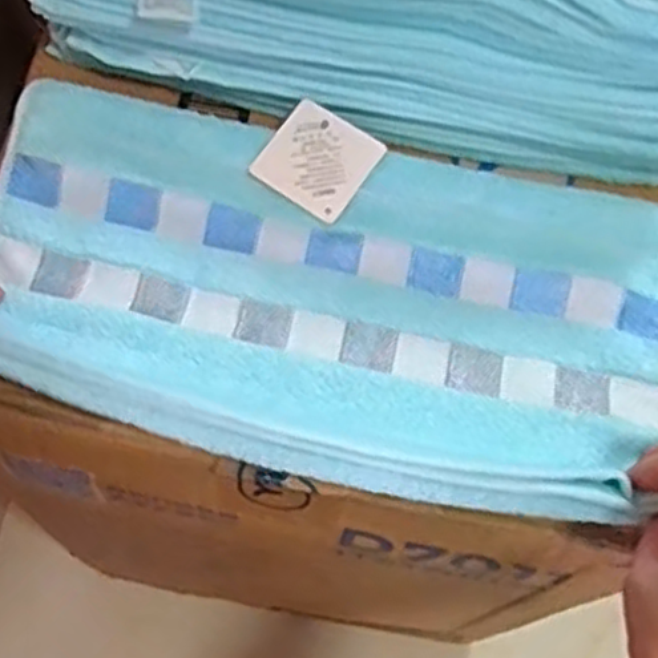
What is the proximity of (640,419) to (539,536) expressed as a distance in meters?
0.070

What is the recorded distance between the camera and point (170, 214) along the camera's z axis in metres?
0.440

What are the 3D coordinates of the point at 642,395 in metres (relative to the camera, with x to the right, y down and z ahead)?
(0.143, 0.030, 0.431)

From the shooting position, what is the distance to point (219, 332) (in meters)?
0.422

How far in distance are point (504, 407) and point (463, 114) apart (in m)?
0.152

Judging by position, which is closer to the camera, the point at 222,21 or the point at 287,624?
the point at 222,21

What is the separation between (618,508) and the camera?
392mm

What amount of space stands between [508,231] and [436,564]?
174 millimetres

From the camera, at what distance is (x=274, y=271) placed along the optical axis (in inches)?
17.17

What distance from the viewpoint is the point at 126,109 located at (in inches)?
18.37

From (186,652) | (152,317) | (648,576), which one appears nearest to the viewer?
(648,576)

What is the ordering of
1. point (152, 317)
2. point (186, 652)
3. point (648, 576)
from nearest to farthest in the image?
point (648, 576)
point (152, 317)
point (186, 652)

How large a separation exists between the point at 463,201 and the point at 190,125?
14.1 cm

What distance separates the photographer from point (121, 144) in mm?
453

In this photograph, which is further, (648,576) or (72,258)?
(72,258)

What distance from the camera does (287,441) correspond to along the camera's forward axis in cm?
39.1

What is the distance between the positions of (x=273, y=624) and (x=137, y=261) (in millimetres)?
464

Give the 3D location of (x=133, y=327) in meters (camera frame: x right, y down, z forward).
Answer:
(-0.089, -0.001, 0.419)

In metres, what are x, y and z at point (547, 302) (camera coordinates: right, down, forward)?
(0.102, -0.012, 0.442)

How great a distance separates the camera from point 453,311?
43.7 centimetres

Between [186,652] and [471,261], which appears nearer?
[471,261]

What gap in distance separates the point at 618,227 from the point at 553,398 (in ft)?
0.317

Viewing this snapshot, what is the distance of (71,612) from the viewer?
2.627ft
